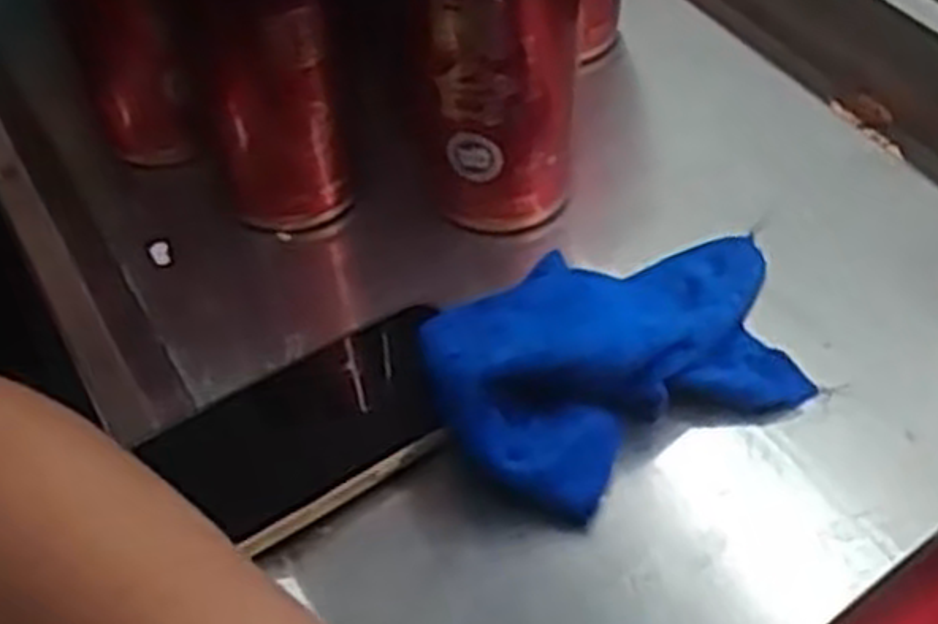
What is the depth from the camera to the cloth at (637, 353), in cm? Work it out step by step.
Edges: (452, 437), (766, 264)
Real size across the line of sight ≈ 15.9 cm
Apparent size = √((766 - 452)² + (437 - 264)²) = 359 px
Focal length ≈ 1220 px
Distance = focal length · real size / apparent size = 1220 · 15.9 / 359 = 54.0 cm
